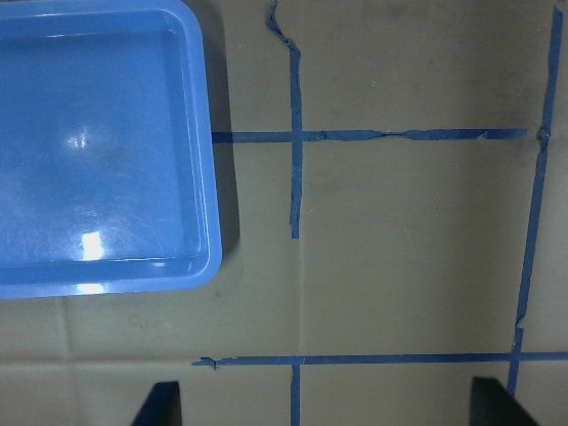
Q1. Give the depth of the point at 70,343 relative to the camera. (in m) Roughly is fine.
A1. 0.51m.

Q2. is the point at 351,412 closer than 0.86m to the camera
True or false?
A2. True.

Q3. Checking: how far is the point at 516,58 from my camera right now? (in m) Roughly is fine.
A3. 0.44m.

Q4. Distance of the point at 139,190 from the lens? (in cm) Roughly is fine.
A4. 47cm.

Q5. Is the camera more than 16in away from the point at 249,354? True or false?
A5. True.

